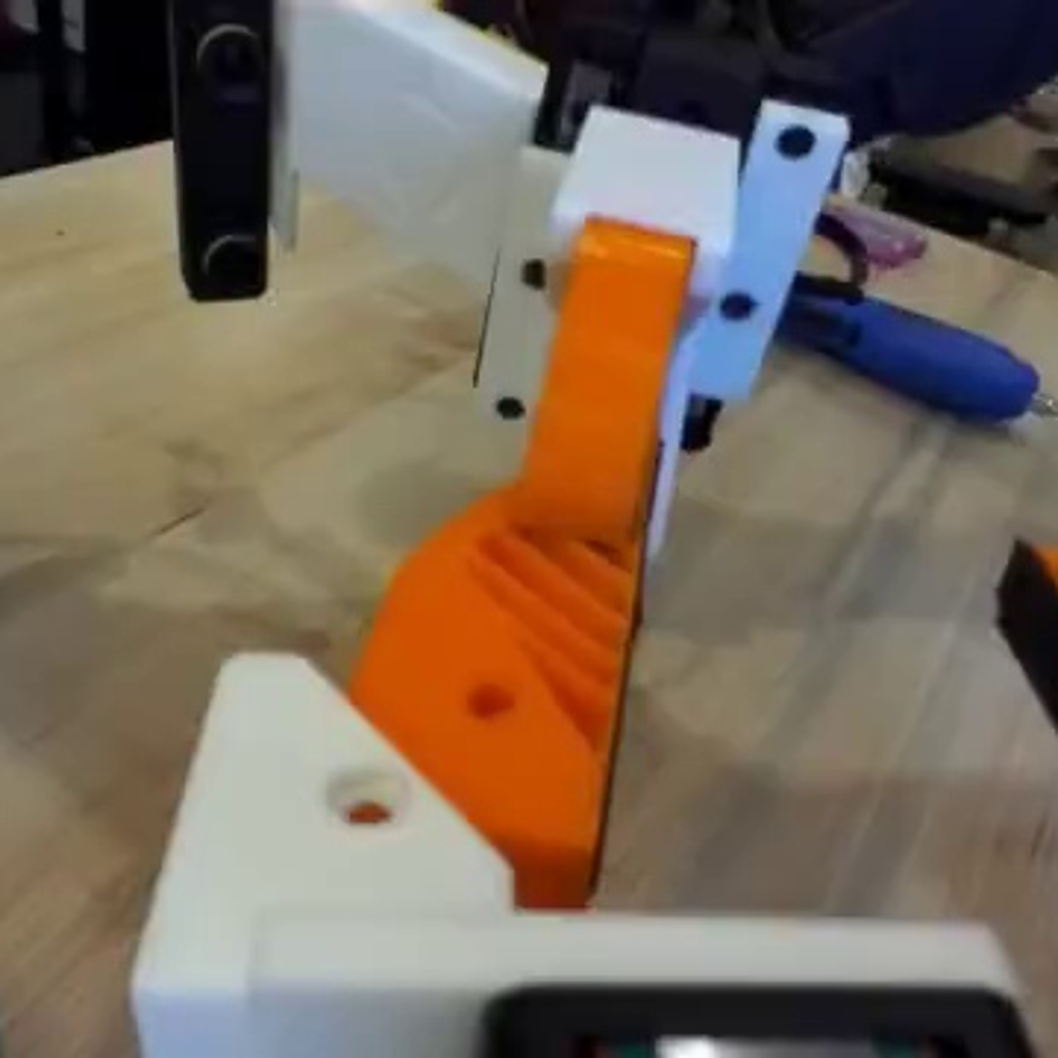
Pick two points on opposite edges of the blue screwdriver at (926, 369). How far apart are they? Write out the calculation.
Physical size ≈ 4.5 cm
Opposite edges: (915, 397), (945, 323)
Size in pixels = √((945 − 915)² + (397 − 323)²) = 80 px
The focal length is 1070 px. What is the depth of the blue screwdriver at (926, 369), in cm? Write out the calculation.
Distance = focal length × physical size / size in pixels = 1070 × 4.5 / 80 = 60.2 cm
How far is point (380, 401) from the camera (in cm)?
53.1
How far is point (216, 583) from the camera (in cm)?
40.7
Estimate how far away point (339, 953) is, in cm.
8.9
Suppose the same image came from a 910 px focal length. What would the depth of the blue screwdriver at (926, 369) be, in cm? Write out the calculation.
Distance = focal length × physical size / size in pixels = 910 × 4.5 / 80 = 51.2 cm
